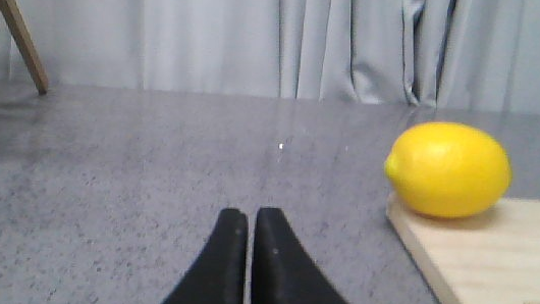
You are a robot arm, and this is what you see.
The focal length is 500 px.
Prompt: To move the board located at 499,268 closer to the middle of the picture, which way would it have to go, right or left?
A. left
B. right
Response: A. left

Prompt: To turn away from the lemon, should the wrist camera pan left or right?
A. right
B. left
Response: B. left

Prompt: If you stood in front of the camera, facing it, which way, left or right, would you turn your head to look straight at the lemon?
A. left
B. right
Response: A. left

